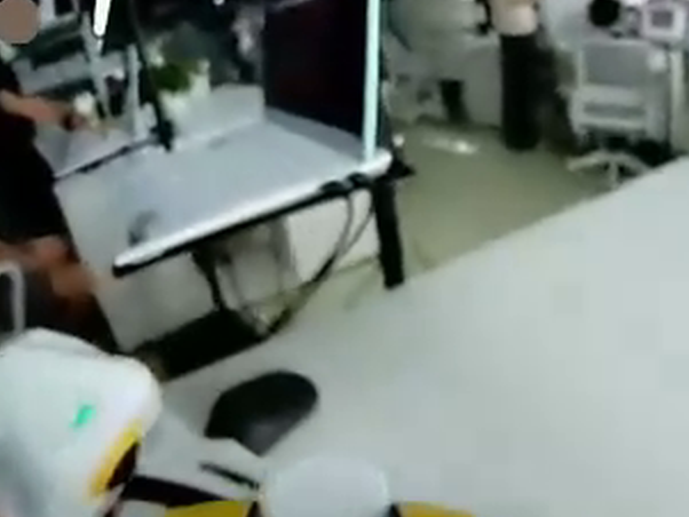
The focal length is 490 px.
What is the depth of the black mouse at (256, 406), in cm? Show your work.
Real size ≈ 5.5 cm
Edges: (237, 384), (282, 436)
Size in the image = √((282 - 237)² + (436 - 384)²) = 69 px
Depth = focal length · real size / size in the image = 490 · 5.5 / 69 = 39.1 cm
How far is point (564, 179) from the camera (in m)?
2.669
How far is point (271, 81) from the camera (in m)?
0.666
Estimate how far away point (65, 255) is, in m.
1.533
